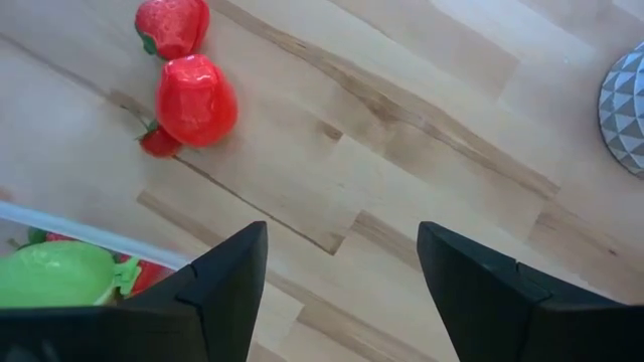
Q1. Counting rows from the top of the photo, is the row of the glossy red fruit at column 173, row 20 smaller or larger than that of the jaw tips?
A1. The row number is smaller for the glossy red fruit at column 173, row 20.

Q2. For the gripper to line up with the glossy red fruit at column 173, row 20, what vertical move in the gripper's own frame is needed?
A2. Estimate: 8.0 cm up.

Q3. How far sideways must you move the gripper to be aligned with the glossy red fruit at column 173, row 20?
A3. 11.4 cm to the left or so.

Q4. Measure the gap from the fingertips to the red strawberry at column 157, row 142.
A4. 19.2 cm, roughly.

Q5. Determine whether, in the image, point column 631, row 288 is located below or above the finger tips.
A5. In the image, point column 631, row 288 is below the finger tips.

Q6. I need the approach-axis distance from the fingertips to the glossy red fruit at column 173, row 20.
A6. 15.6 cm.

